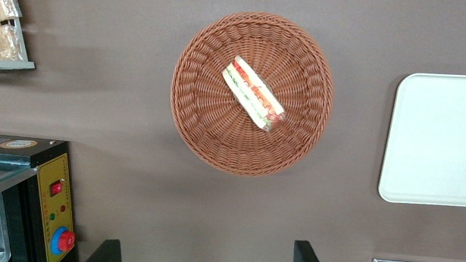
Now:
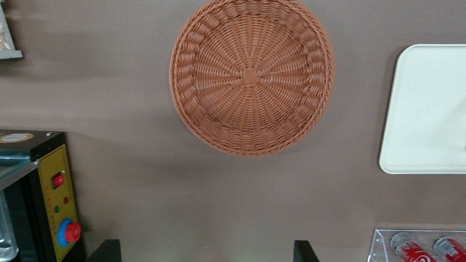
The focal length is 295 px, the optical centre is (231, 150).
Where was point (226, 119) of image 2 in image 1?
[225, 137]
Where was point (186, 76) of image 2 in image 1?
[188, 93]
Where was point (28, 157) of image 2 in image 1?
[28, 163]
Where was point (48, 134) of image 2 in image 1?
[51, 142]
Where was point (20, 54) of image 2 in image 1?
[32, 66]
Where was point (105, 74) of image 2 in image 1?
[110, 88]
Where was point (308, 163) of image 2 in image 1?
[305, 186]
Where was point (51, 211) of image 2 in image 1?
[46, 218]
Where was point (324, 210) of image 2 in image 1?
[321, 235]
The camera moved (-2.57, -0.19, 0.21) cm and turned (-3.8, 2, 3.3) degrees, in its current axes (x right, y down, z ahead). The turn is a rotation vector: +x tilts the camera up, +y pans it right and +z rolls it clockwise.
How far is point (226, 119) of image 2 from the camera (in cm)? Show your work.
In image 1: (225, 137)
Lens distortion: small
With the camera's turn undone = (225, 137) rotated by (3.8, -2, -3.3) degrees = (213, 118)
Disparity in x = 213 − 226 = -13 px
Pixels from centre = 213 − 231 = -18 px
Depth = (focal length × move right − pixels from centre × move ahead) / disparity = (295 × (-2.57) − (-18) × 0.21) / (-13) = (-758.15 − (-3.78)) / (-13) = -754.37 / (-13) = 58.0 cm
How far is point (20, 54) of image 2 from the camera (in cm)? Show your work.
In image 1: (32, 66)
Lens distortion: small
With the camera's turn undone = (32, 66) rotated by (3.8, -2, -3.3) degrees = (7, 55)
Disparity in x = 7 − 20 = -13 px
Pixels from centre = 7 − 231 = -224 px
Depth = (focal length × move right − pixels from centre × move ahead) / disparity = (295 × (-2.57) − (-224) × 0.21) / (-13) = (-758.15 − (-47.04)) / (-13) = -711.11 / (-13) = 54.7 cm
